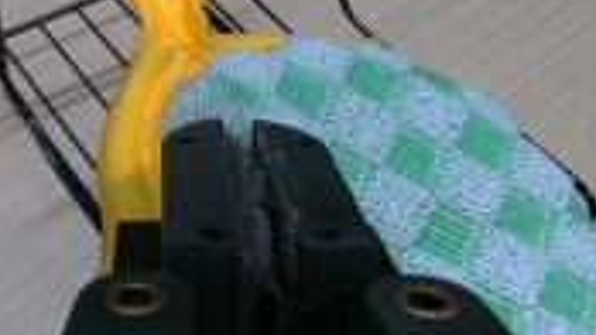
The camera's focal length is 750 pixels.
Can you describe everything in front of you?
My dark gripper jaws are in the foreground, over a padded cloth item with a green and pale blue-grey checked pattern and yellow fabric along its edge. It is lying on a black wire rack. Beneath that is a pale surface that looks like light wood.
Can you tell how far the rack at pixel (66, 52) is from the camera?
33.0 cm.
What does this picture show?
It shows a gripper above a green-checked, yellow-edged padded cloth item resting on a black wire rack.
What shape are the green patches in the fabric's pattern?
They are roughly square, like the squares of a checkerboard.
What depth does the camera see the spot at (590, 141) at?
35.9 cm.
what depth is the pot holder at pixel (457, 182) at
14.7 cm.
